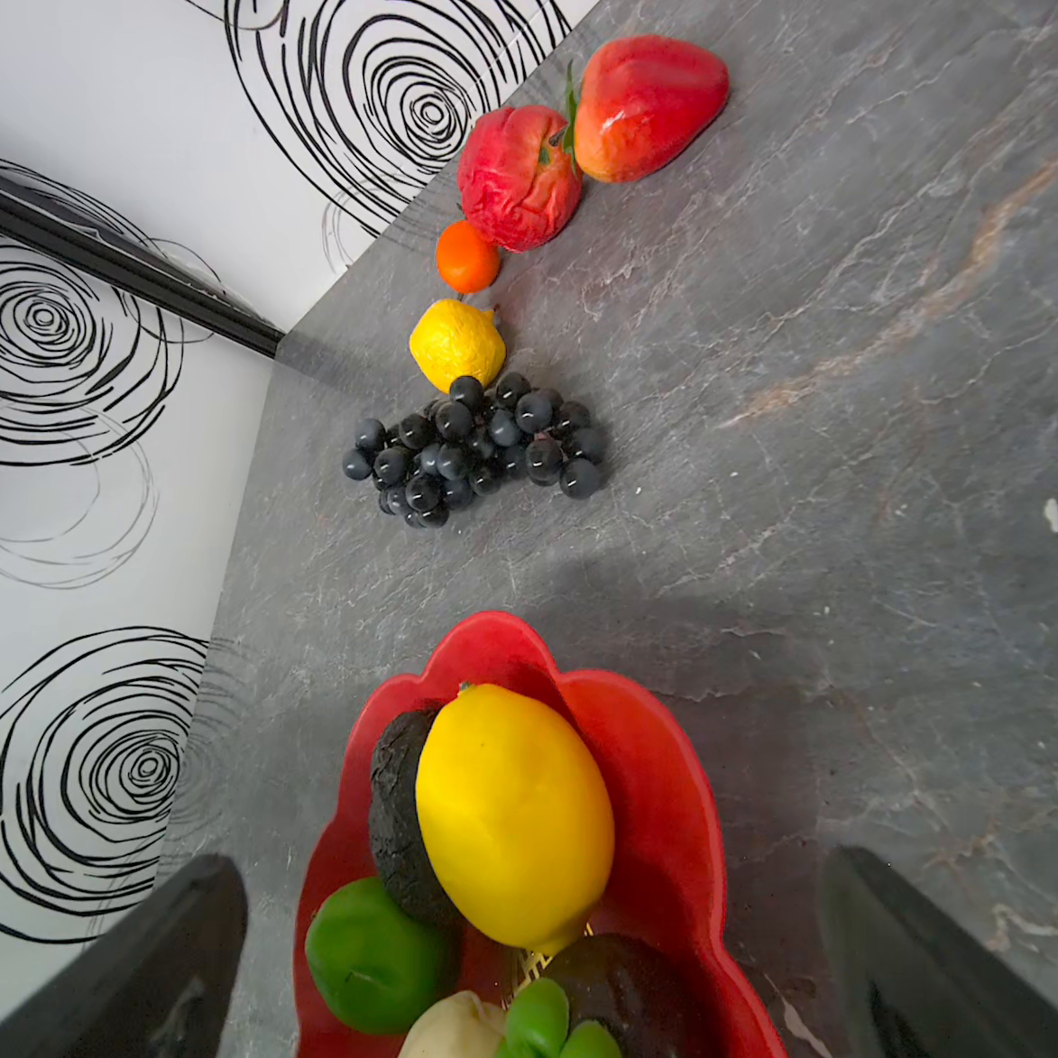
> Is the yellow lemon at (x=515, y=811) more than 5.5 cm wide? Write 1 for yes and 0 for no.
1
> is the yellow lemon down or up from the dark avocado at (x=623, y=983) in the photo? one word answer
up
